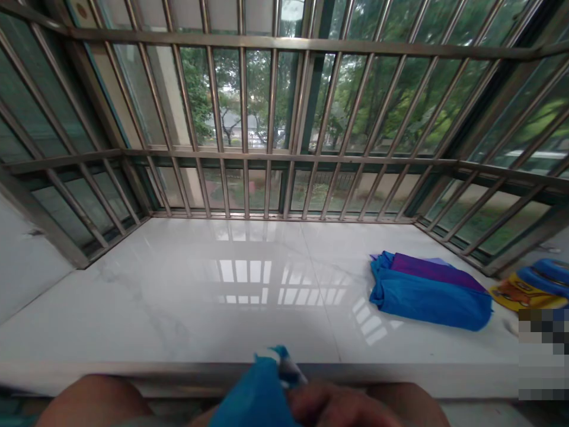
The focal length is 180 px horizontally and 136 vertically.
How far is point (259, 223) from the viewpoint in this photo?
1016mm

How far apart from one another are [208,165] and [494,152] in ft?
3.687

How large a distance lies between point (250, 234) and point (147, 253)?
58.9 cm

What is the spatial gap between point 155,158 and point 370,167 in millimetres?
966

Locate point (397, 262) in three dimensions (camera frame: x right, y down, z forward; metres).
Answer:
(0.365, 0.209, 0.641)

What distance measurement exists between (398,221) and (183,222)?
3.848 ft

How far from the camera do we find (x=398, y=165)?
0.829m

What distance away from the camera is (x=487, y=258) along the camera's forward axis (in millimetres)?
788

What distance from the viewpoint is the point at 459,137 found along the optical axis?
2.779ft

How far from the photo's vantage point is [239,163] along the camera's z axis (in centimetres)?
85.7

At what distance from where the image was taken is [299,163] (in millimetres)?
811

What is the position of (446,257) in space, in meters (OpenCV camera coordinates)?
(0.719, 0.257, 0.891)

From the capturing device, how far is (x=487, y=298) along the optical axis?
517mm

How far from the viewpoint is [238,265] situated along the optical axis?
1299 millimetres

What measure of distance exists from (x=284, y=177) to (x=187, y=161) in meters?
0.456

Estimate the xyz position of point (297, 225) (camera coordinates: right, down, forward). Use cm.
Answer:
(6.6, 8.9, 105.0)

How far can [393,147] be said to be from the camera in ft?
2.491
